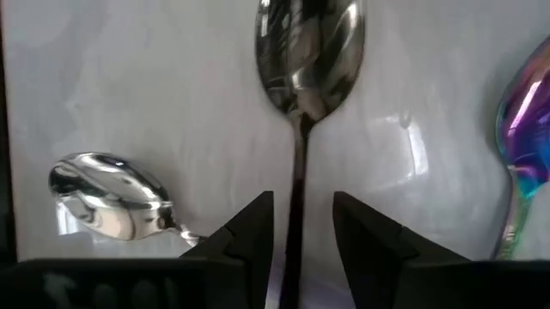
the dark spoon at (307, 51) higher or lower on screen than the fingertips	Higher
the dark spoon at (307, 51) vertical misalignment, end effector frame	Up by 5.6 centimeters
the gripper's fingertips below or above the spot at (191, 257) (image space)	Above
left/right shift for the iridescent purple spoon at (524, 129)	Right by 7.3 centimeters
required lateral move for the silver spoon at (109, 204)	Left
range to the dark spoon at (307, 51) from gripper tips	5.7 centimeters
